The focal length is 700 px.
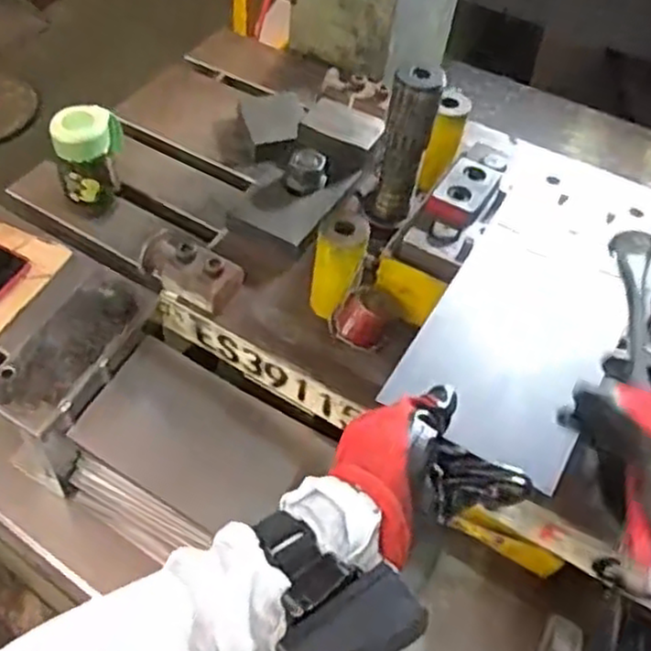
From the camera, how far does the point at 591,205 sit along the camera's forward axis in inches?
24.34

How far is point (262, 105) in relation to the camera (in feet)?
3.309

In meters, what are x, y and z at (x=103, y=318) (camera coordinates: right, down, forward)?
(-0.193, -0.007, 0.589)

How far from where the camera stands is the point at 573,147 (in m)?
1.380

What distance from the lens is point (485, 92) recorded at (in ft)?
4.933

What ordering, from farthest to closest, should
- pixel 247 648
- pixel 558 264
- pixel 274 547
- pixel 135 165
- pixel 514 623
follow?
pixel 135 165
pixel 514 623
pixel 558 264
pixel 274 547
pixel 247 648

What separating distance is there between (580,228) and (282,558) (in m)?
0.384

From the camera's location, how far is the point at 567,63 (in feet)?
7.342

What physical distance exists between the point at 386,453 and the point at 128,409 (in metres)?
0.273

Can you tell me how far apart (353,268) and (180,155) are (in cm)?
42.6

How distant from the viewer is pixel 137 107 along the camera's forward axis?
101.7cm

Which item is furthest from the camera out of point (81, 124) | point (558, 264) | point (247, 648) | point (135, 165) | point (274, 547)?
point (135, 165)

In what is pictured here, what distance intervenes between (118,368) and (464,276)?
0.306m

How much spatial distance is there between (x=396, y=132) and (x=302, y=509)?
0.329 meters

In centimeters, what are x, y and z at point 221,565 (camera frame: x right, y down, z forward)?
(-5.3, 11.8, 34.7)

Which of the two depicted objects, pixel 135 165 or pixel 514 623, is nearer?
pixel 514 623

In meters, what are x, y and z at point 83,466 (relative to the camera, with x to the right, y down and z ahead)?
(-0.215, 0.125, 0.606)

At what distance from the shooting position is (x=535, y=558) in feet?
2.032

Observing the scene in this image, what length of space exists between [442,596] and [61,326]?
0.401 meters

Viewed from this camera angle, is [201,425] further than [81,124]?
No

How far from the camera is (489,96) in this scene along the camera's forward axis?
58.55 inches

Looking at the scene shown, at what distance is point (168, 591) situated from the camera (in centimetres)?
33.4

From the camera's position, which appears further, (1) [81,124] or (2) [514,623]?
(1) [81,124]
